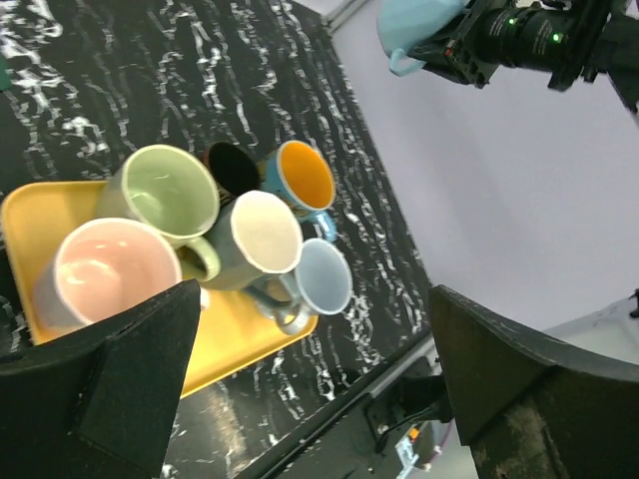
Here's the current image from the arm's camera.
In a vertically flipped version of this photo, is the pink mug at [112, 263] on the right or left? Answer: left
Which side edge, right or left, would the pink mug at [112, 263] leave the frame through if it took the longest horizontal path out? Answer: right
